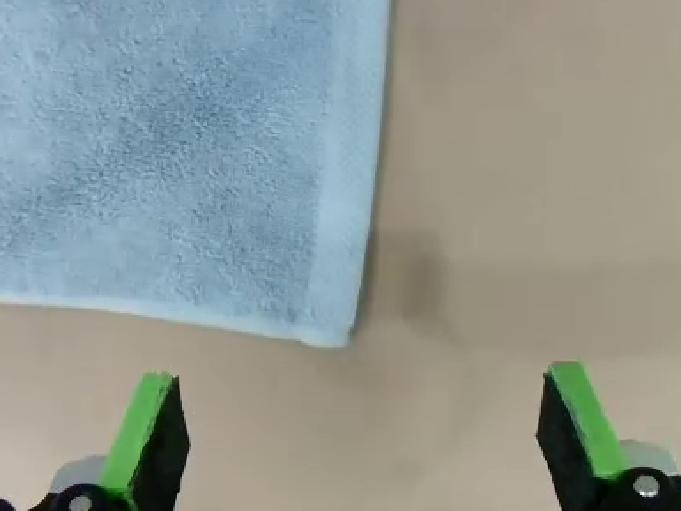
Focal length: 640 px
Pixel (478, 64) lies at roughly 20.0 centimetres from the camera.
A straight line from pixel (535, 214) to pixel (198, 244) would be 11.7 centimetres long.
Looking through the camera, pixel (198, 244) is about 22.0 centimetres away.
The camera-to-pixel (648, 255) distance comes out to 21.4 centimetres.
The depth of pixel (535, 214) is 21.2 centimetres.
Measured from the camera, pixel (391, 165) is 21.0 centimetres away.
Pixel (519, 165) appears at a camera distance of 20.8 centimetres.
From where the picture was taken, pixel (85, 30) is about 20.2 centimetres away.
